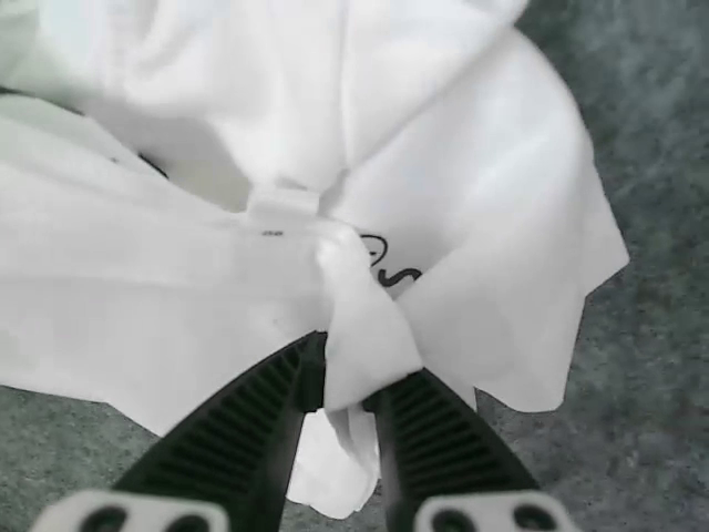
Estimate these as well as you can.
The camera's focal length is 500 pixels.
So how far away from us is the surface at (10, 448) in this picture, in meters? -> ~0.199 meters
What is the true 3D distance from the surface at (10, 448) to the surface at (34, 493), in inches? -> ~1.1 inches
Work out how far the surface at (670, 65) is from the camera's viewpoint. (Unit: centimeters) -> ~11.1 centimeters
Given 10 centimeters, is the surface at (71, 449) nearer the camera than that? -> Nope
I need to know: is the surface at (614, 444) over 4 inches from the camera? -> Yep
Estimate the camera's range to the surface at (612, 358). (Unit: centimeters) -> ~15.4 centimeters
